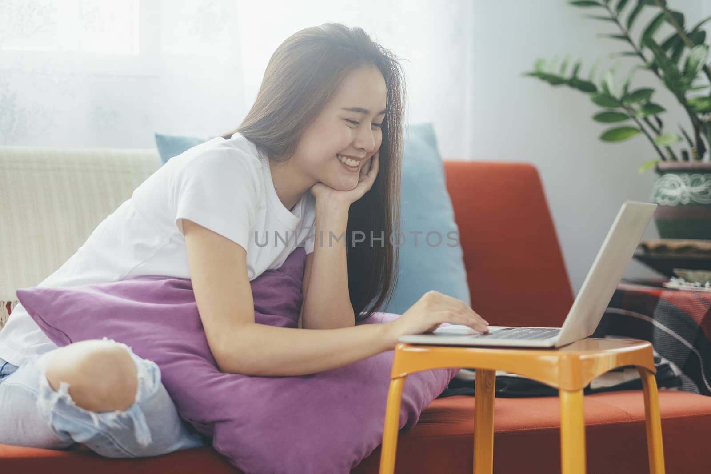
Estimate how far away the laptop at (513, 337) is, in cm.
226.2
